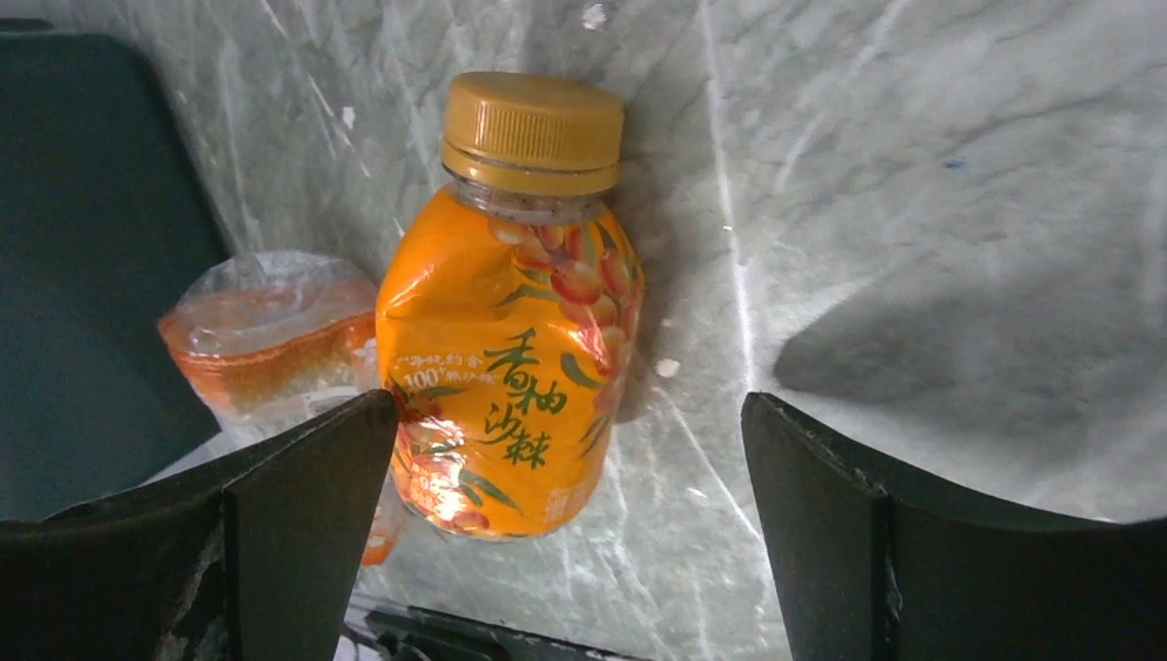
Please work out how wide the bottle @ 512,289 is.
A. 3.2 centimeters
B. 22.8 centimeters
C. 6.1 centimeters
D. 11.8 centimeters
C
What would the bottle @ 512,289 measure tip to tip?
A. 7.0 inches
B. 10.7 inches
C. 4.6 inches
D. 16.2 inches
C
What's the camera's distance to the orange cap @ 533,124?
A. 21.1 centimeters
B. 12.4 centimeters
B
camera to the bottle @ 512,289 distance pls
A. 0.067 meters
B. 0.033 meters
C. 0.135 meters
C
